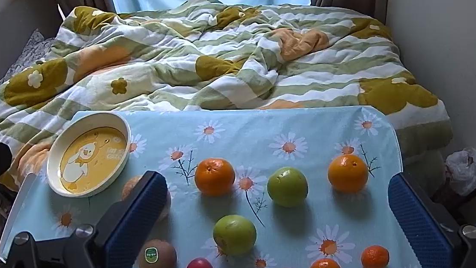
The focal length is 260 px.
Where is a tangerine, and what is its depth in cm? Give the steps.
Pixel: (214, 176)
Edges: (194, 176), (235, 176)
Apparent size = 235 − 194 = 41 px
True size ≈ 5.7 cm
Depth = focal length × true size ÷ apparent size = 260 × 5.7 ÷ 41 = 36.1 cm
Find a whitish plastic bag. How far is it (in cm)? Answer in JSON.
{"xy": [466, 164], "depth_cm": 65.7}
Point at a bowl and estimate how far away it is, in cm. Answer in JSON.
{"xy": [88, 164], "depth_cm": 38.7}
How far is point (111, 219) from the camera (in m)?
0.075
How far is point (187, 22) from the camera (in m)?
1.154
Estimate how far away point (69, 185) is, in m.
0.346
